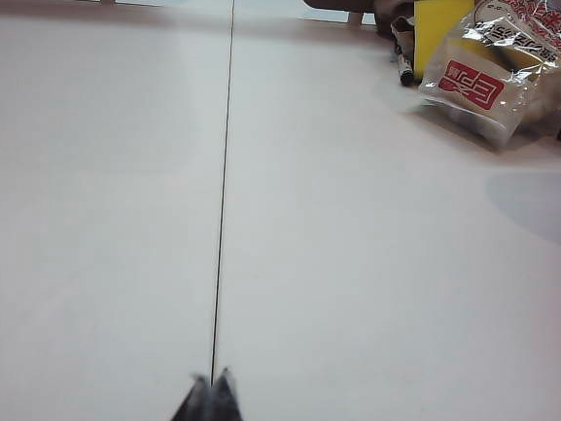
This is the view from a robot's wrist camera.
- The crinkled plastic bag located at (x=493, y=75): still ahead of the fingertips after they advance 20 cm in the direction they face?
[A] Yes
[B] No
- [A]
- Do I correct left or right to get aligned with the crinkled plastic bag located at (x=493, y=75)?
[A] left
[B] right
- [B]
